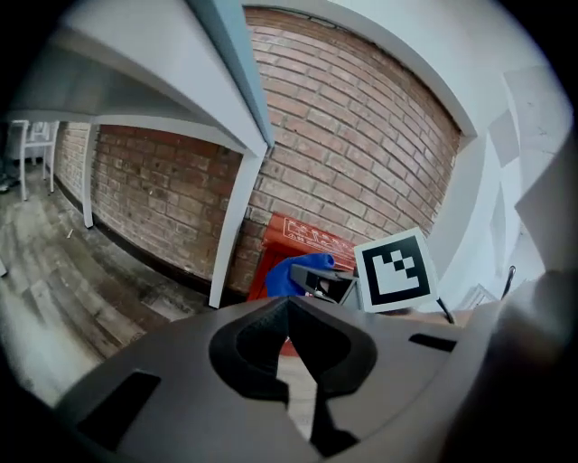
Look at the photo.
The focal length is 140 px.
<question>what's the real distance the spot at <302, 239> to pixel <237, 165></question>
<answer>34.3 cm</answer>
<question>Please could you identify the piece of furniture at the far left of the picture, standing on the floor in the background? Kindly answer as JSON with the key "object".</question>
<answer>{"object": "white chair"}</answer>
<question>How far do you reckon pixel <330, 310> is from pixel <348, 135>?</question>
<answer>55.6 cm</answer>
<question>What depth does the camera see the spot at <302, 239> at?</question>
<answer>33.4 cm</answer>
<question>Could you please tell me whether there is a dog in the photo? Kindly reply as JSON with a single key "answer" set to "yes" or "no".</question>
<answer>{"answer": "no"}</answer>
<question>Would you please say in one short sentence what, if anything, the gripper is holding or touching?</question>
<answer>The gripper doesn't appear to be holding anything.</answer>
